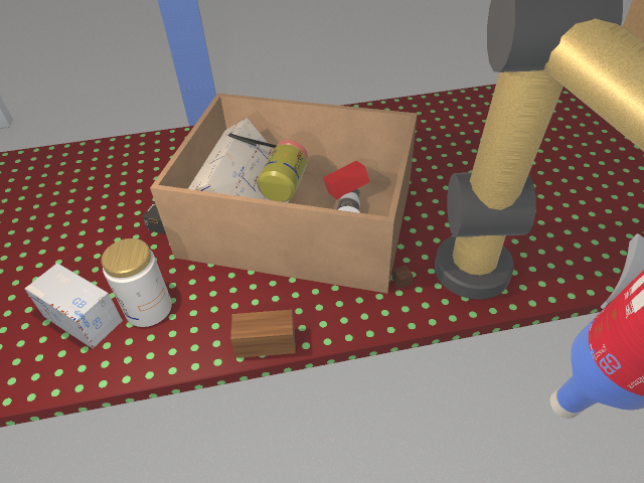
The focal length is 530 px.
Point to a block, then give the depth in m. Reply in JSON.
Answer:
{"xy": [346, 179], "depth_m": 1.024}

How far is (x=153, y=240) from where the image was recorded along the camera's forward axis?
102.5cm

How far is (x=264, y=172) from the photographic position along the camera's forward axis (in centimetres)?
93.8

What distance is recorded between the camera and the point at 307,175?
1.143 metres

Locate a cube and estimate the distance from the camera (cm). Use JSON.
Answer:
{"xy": [401, 277], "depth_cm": 90.7}

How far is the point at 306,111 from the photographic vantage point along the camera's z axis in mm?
1039

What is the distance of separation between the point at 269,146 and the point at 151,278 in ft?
1.169

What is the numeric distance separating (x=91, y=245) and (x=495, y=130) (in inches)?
30.06

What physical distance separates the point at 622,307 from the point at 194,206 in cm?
66.1

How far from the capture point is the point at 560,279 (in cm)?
92.5

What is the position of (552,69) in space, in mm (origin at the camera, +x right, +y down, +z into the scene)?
(248, -184, 572)

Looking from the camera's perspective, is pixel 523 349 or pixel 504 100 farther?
pixel 523 349

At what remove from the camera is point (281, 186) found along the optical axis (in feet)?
3.096

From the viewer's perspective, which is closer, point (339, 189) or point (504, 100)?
point (504, 100)

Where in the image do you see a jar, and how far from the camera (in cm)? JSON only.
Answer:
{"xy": [136, 282], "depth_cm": 80.2}

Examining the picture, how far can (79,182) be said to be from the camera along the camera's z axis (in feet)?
3.798

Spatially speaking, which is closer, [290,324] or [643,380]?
[643,380]

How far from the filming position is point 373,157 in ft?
3.542

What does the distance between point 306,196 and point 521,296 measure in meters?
0.457

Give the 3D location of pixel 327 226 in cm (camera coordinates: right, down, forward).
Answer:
(0.9, -2.3, 83.5)
